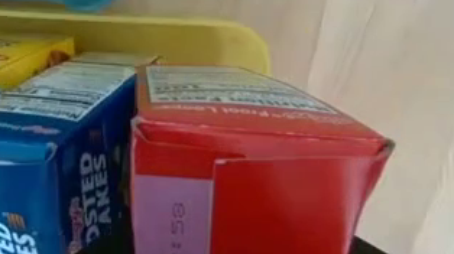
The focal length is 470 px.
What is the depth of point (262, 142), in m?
0.07
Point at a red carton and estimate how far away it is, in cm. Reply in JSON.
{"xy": [259, 165], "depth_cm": 7.1}
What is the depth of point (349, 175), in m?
0.07
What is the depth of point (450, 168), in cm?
28.1
